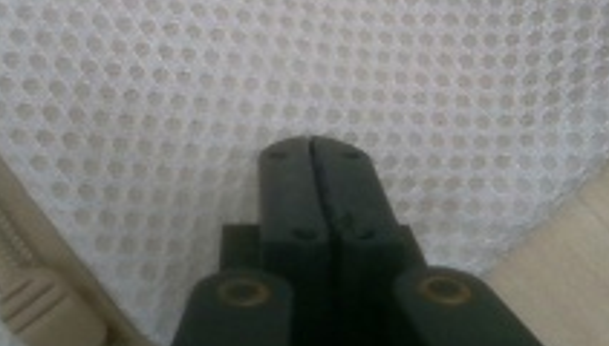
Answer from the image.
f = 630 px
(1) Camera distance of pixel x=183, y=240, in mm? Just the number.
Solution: 123
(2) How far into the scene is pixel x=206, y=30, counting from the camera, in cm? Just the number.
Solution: 13.2
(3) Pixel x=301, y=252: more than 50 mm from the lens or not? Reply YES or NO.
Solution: YES
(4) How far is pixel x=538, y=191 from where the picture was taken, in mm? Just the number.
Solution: 136
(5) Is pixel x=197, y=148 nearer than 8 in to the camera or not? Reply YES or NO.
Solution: YES
